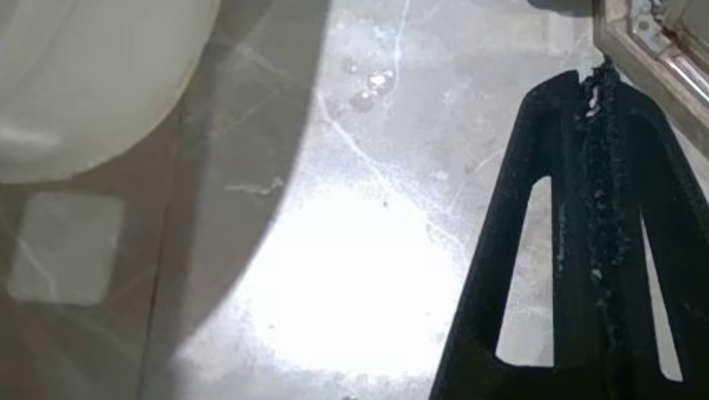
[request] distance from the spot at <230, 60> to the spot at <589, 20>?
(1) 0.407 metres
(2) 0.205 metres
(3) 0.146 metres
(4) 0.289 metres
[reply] 4
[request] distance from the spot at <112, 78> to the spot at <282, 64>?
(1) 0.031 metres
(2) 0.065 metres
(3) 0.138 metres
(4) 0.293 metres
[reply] 3
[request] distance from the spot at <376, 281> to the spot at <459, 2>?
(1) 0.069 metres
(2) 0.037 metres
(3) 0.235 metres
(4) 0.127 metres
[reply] 3
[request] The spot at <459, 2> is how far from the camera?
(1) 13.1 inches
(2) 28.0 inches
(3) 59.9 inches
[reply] 2
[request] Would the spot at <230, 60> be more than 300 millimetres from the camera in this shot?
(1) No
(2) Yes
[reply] 2
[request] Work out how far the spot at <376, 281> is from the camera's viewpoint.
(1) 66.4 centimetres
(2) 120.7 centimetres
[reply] 1
